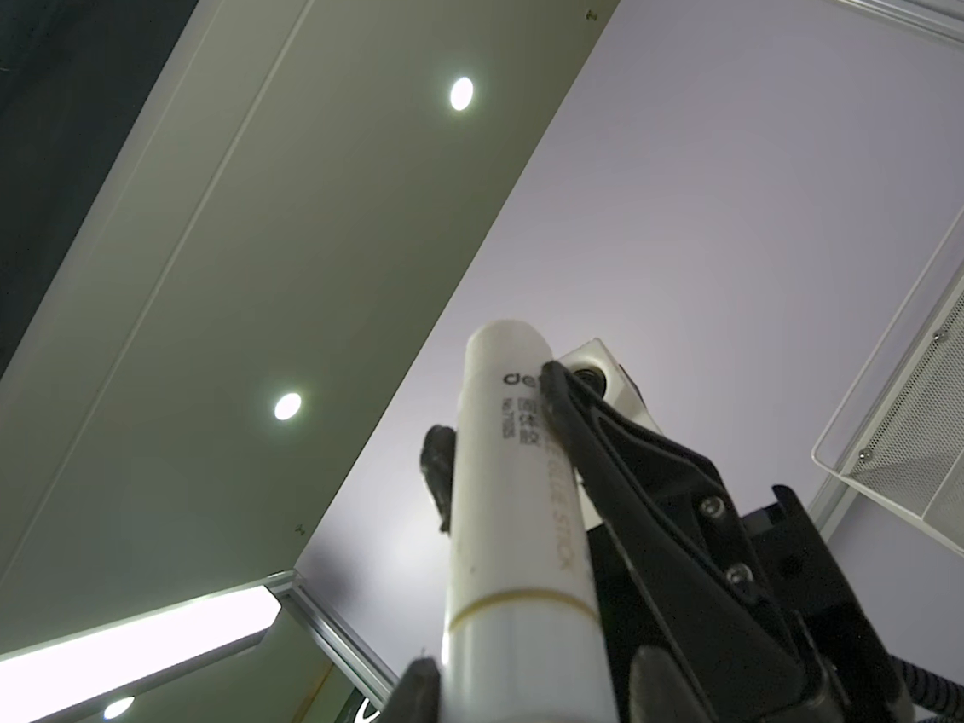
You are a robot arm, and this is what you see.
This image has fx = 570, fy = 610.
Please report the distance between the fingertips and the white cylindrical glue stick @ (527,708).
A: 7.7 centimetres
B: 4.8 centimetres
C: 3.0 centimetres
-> C
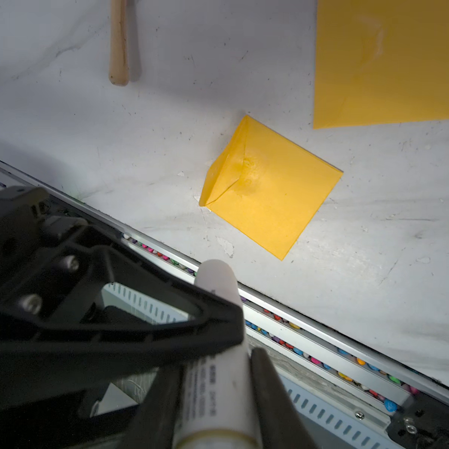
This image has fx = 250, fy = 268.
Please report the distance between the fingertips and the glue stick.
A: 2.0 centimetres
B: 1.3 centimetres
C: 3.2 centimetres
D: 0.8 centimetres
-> C
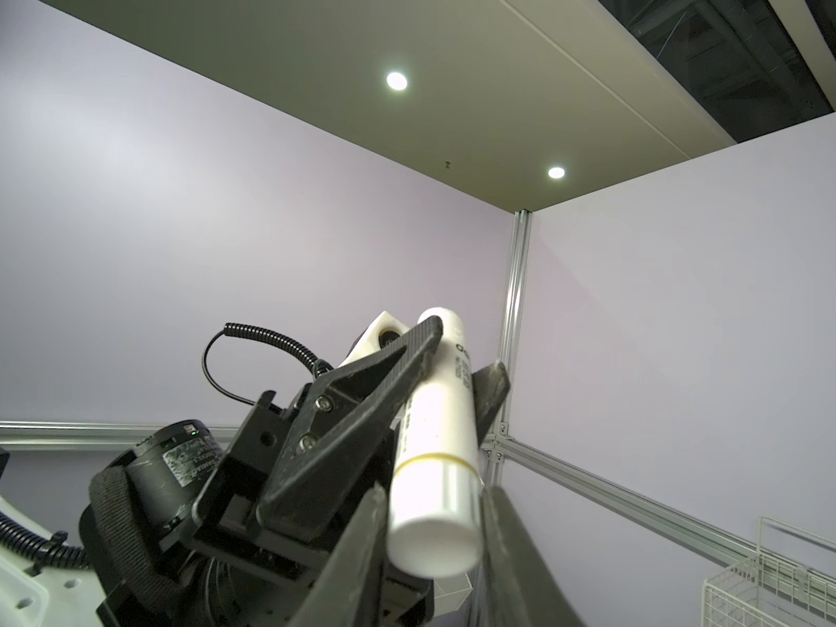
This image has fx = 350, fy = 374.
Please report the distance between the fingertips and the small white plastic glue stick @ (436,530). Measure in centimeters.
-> 1.6 centimetres
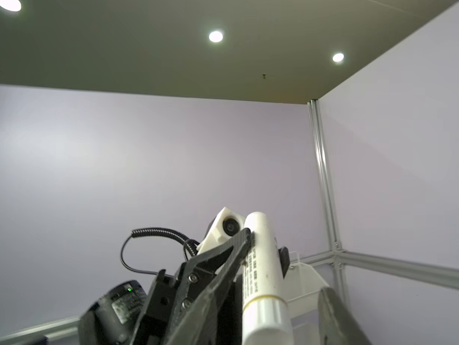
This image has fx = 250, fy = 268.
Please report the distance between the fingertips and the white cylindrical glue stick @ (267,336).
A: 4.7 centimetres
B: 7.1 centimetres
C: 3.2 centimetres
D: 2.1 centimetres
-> C
